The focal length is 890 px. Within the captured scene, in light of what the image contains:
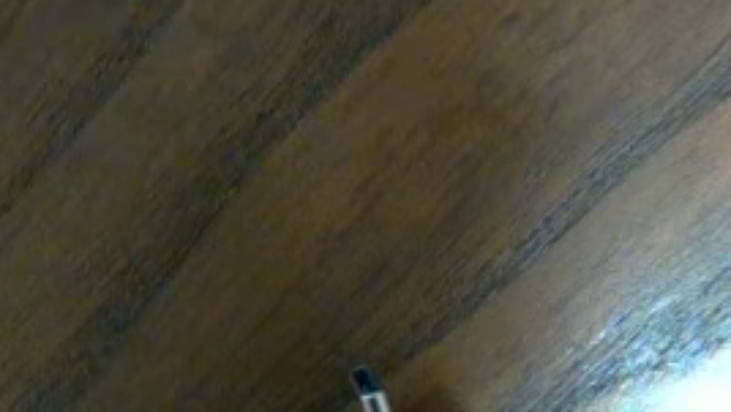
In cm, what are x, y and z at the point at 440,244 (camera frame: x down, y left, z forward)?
(0.4, -0.8, 8.7)

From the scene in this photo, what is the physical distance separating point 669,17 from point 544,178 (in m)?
0.019

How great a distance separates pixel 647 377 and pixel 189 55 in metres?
0.055

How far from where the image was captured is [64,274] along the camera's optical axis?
89mm

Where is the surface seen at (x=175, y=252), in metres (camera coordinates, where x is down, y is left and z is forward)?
(0.005, 0.018, 0.088)

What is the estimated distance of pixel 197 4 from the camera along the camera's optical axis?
0.276ft

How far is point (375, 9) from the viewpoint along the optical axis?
3.28 inches

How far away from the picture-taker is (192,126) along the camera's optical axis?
0.282ft

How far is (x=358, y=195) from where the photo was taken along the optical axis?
0.086 m

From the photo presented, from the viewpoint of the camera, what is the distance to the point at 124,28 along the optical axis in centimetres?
8.5

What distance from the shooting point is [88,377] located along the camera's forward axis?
91 mm

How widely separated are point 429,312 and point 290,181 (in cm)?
1.9

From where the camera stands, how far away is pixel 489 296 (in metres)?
0.087

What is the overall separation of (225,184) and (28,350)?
27 mm

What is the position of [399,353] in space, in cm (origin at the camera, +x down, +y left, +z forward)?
(1.5, -0.4, 8.9)

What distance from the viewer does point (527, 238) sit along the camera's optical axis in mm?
86

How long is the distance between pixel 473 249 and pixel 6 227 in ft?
0.148

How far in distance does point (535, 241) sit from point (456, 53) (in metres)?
0.020
